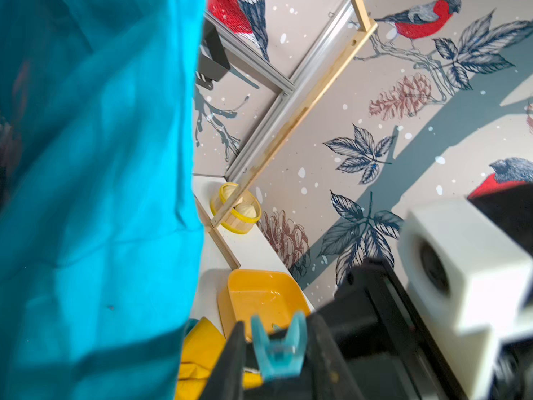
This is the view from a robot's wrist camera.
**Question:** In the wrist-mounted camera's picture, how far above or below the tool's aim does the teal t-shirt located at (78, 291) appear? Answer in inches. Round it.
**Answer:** up 1 inch

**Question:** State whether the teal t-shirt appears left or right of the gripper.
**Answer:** left

